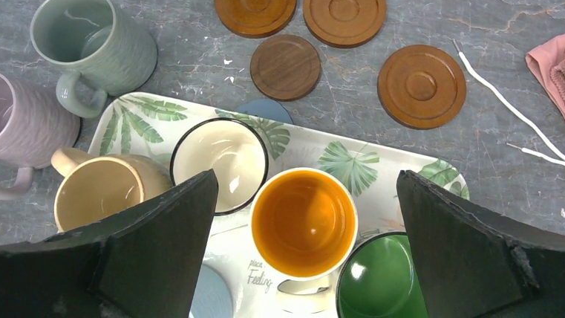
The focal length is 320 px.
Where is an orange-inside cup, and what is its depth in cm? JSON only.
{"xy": [303, 217], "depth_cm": 36.5}
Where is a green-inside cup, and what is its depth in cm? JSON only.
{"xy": [379, 293], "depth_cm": 34.6}
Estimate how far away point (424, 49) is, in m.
0.409
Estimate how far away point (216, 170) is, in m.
0.338
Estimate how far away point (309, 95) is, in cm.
40.8
